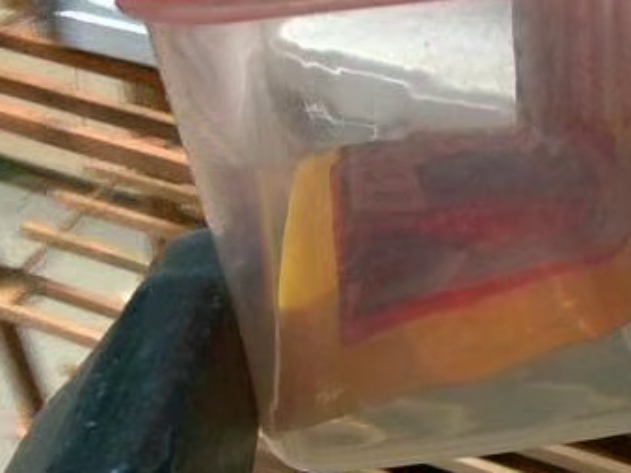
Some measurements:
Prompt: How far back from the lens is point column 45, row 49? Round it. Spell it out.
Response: Eighteen inches.

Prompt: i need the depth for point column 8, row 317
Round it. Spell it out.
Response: Twenty-two inches.

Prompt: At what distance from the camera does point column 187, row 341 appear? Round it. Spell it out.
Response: Three inches.

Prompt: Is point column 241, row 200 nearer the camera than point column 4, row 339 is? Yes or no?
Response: Yes.

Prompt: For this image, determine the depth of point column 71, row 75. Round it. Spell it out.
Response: Eighteen inches.

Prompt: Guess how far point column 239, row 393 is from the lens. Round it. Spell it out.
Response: Three inches.

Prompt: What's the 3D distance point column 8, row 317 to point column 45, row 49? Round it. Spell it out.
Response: Eight inches.

